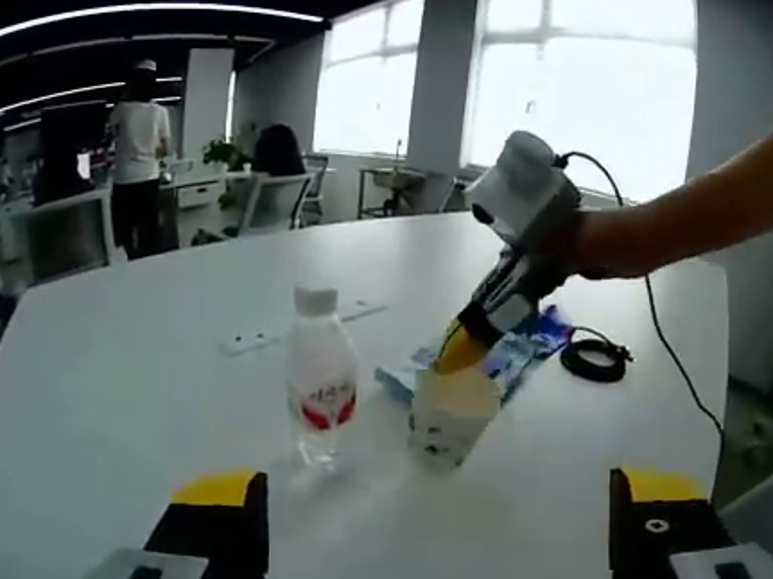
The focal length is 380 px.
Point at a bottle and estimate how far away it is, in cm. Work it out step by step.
Pixel: (323, 357)
Edges: (287, 377), (356, 377)
Apparent size = 356 - 287 = 69 px
Actual size ≈ 5.3 cm
Distance = focal length * actual size / apparent size = 380 * 5.3 / 69 = 29.2 cm
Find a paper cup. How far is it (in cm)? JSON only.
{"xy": [454, 406], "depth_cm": 26.9}
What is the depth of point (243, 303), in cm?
60.7
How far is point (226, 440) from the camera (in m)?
0.32
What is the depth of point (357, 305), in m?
0.66
